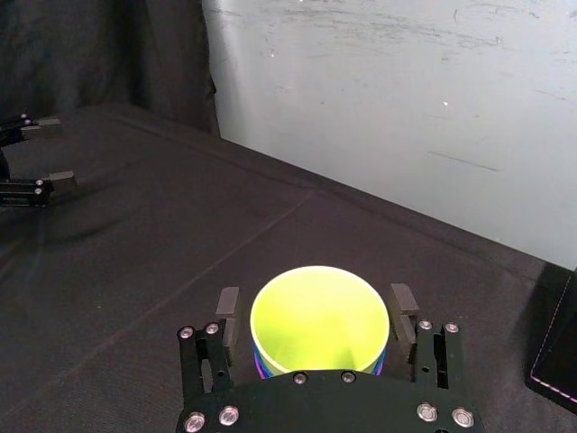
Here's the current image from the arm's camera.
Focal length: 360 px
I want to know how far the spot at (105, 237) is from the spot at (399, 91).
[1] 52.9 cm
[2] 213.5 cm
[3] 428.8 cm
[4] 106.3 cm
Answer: 1
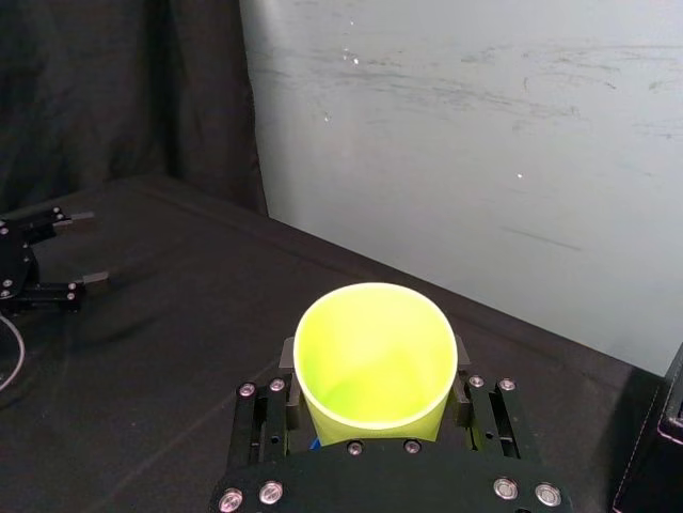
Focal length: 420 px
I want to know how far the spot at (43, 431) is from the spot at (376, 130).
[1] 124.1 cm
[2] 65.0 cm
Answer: 2
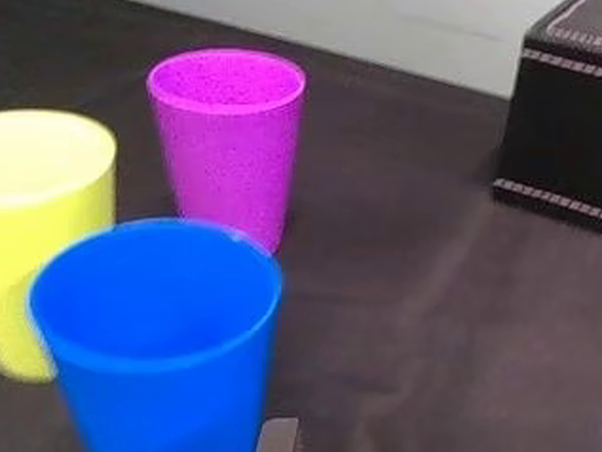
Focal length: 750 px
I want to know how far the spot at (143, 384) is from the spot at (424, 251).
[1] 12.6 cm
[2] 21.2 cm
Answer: 2
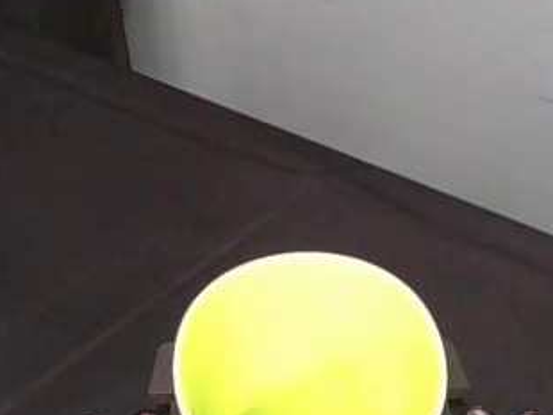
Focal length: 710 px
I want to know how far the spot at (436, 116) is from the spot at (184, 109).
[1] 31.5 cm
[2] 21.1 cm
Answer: 1
